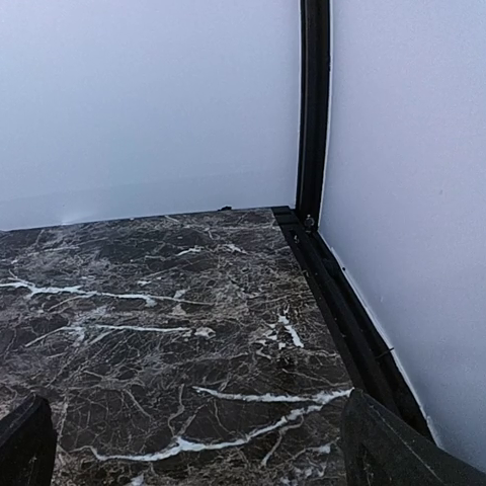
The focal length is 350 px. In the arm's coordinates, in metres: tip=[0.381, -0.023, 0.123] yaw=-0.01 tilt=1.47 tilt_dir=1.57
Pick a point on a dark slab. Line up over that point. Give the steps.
Dark slab: at (170, 334)
Going straight down, the gripper lands: below the picture
Offset right in the picture ≈ -0.031 m
Offset up in the picture ≈ 0.151 m
Picture right, in the arm's axes = (cos(yaw), sin(yaw)) = (cos(-0.01), sin(-0.01)) = (1.000, -0.010)
Picture up, in the arm's axes = (-sin(yaw), cos(yaw)) = (0.010, 1.000)
Move = offset right × picture right + offset up × picture up = -0.031 × (1.000, -0.010) + 0.151 × (0.010, 1.000) = (-0.029, 0.151) m
Target = tip + move = (0.381, -0.023) + (-0.029, 0.151) = (0.352, 0.128) m
Distance to move = √((-0.029)² + 0.151²) = 0.154 m
Lined up already (within 0.02 m)? 0.154 ≥ 0.02, so no
